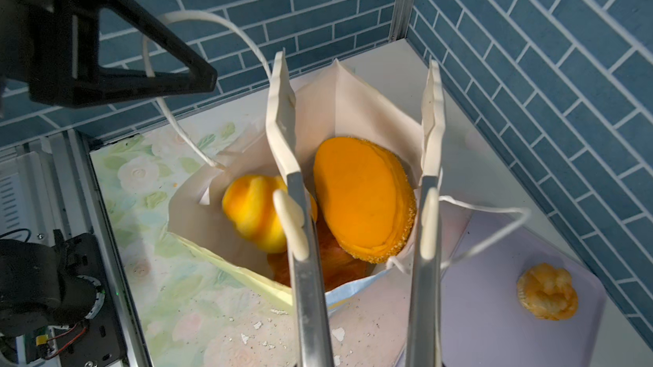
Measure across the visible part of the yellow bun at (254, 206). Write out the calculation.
Physical size ≈ 5.6 cm
Endpoints: (254, 175), (254, 243)
Apparent size = 243 - 175 = 68 px
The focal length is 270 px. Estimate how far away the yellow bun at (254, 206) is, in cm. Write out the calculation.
Distance from the camera = focal length · physical size / apparent size = 270 · 5.6 / 68 = 22.2 cm
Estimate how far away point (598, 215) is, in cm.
46.7
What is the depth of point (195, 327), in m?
0.40
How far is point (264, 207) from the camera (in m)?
0.22
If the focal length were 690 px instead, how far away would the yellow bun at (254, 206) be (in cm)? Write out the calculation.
Distance from the camera = focal length · physical size / apparent size = 690 · 5.6 / 68 = 56.8 cm
